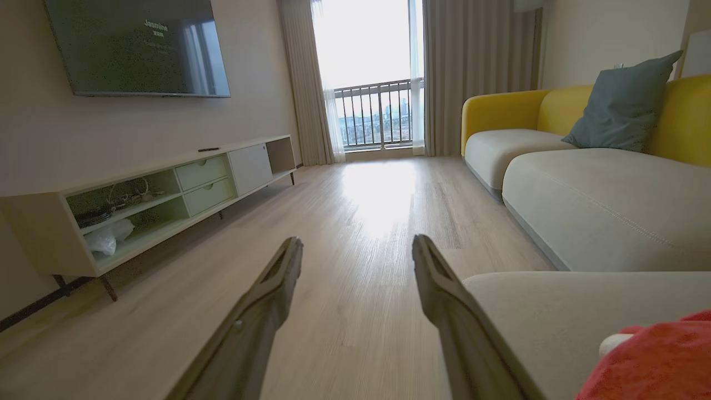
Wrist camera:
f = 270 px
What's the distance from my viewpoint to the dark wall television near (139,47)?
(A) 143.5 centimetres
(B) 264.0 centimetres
(A) 143.5 centimetres

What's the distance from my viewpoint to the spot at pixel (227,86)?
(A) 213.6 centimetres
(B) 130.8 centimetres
(A) 213.6 centimetres

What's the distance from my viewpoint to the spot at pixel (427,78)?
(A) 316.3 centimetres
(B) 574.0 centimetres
(A) 316.3 centimetres

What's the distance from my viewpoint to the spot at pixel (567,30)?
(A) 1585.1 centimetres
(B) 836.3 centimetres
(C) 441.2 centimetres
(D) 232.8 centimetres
(D) 232.8 centimetres

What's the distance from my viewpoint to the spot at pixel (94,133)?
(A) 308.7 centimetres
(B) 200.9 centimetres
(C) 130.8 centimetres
(C) 130.8 centimetres

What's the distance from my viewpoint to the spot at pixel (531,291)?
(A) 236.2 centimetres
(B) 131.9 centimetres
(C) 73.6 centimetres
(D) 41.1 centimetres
(D) 41.1 centimetres

